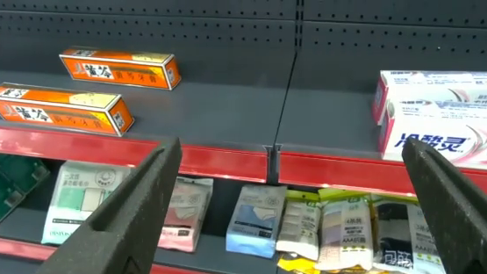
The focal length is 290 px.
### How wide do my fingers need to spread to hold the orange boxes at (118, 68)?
51mm.

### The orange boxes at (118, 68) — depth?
456mm.

